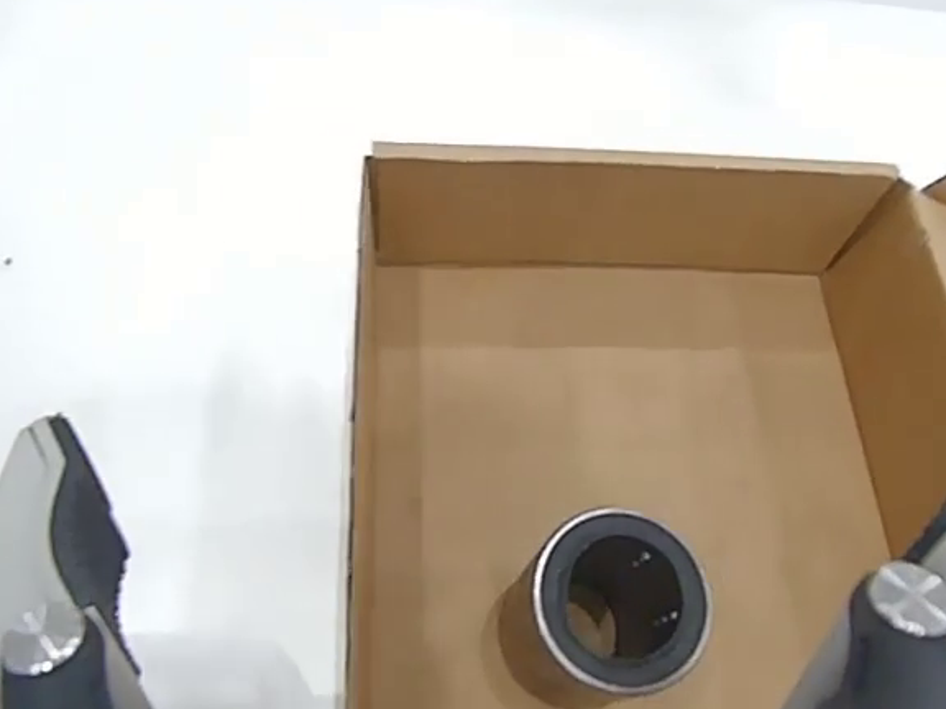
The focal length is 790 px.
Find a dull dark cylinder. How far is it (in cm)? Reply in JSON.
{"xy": [608, 612], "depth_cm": 26.1}
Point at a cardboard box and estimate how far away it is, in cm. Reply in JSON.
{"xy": [776, 360], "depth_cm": 33.3}
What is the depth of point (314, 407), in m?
0.31
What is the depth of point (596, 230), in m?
0.32
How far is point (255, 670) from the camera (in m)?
0.26
